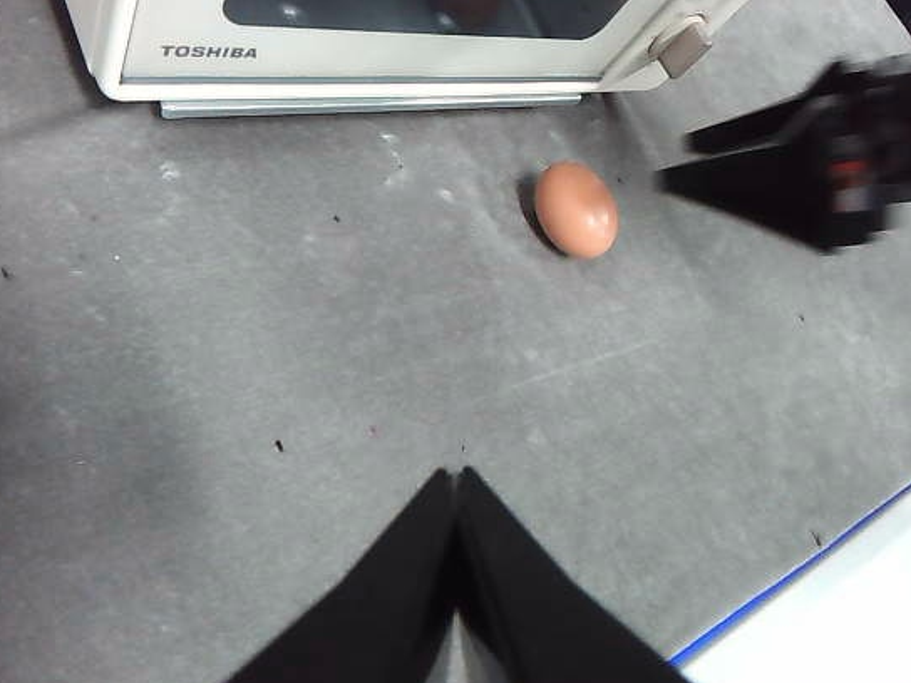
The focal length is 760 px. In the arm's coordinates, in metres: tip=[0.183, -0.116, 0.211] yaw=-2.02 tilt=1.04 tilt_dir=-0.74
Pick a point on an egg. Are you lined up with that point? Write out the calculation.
Egg: pixel (576, 211)
Going straight down, the gripper lands at: (217, 681)
Gap right in the picture ≈ 0.153 m
Gap up in the picture ≈ 0.250 m
Picture right, in the arm's axes = (cos(yaw), sin(yaw)) = (cos(-2.02), sin(-2.02)) = (-0.434, -0.901)
Picture up, in the arm's axes = (-sin(yaw), cos(yaw)) = (0.901, -0.434)
Move = gap right × picture right + gap up × picture up = 0.153 × (-0.434, -0.901) + 0.250 × (0.901, -0.434) = (0.159, -0.246) m
Target = tip + move = (0.183, -0.116) + (0.159, -0.246) = (0.342, -0.362) m
Length of the move = √(0.159² + (-0.246)²) = 0.293 m
Lined up (within 0.02 m)? 0.293 ≥ 0.02, so no
